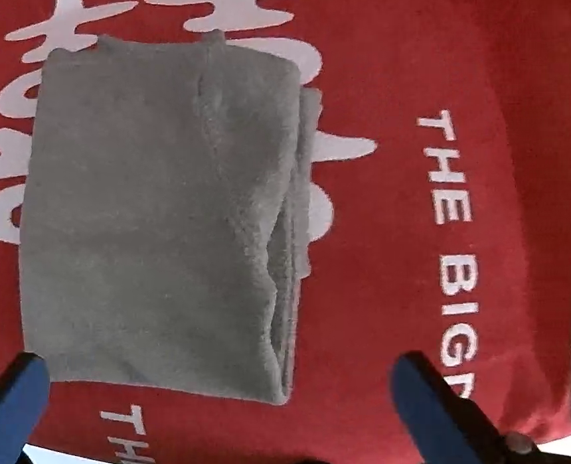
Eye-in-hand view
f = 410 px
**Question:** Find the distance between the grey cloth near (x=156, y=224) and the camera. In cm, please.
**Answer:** 25.3

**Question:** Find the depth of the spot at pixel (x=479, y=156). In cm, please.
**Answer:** 32.3

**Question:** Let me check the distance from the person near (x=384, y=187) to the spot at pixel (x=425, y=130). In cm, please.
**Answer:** Not in this picture

